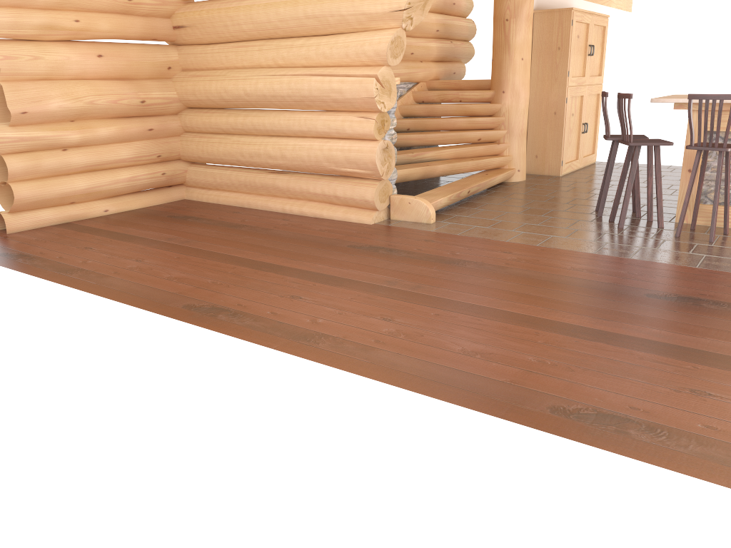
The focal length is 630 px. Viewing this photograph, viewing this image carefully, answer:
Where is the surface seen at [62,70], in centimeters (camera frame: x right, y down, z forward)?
(-332, -223, 694)

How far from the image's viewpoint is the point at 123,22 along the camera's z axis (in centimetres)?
743

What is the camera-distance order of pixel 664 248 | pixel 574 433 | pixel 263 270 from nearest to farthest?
pixel 574 433 → pixel 263 270 → pixel 664 248

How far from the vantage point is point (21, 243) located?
6.32m

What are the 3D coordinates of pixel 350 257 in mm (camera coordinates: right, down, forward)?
(-130, -149, 5610)

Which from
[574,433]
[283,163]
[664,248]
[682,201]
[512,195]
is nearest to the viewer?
[574,433]

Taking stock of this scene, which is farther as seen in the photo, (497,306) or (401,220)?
(401,220)

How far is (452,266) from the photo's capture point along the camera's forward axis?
527 cm

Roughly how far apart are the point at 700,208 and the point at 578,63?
161 inches

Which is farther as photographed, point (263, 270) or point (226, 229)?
point (226, 229)

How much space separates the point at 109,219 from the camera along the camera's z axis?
7.36m

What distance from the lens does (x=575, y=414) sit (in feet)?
9.71

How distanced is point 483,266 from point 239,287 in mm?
1995

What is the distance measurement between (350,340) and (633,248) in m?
3.18

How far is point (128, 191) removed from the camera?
7843 millimetres

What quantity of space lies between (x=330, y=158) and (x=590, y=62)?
212 inches

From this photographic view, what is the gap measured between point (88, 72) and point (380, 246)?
406 cm

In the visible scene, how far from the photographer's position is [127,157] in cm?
773

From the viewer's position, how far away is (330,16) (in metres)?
6.59

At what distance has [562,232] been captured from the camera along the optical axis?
20.8ft

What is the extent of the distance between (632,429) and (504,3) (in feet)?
24.2

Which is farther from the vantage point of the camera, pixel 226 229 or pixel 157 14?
pixel 157 14

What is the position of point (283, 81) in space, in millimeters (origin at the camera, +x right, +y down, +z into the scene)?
(-910, -2123, 6987)
